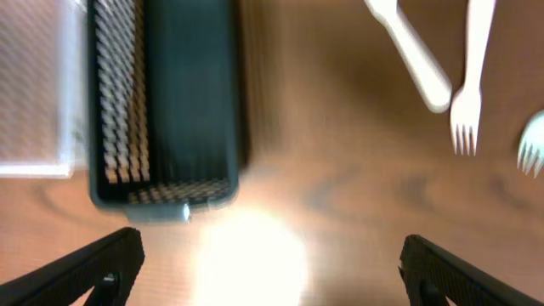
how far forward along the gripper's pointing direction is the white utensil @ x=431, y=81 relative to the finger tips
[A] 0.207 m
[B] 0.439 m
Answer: [A] 0.207 m
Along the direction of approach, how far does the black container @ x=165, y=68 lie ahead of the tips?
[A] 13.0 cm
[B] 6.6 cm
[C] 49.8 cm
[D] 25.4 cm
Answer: [D] 25.4 cm
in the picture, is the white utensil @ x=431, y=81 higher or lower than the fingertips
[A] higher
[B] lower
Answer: [A] higher
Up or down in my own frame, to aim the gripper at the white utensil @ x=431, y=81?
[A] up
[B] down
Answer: [A] up
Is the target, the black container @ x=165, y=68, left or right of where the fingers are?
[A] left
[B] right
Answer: [A] left
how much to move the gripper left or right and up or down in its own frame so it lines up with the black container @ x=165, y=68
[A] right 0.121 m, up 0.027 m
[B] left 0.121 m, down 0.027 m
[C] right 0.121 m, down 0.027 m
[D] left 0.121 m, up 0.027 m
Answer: [D] left 0.121 m, up 0.027 m
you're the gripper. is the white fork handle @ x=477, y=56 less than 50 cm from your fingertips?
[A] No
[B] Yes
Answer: [B] Yes
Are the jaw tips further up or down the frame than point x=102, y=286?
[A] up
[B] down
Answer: [A] up
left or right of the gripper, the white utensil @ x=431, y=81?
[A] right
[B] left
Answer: [A] right
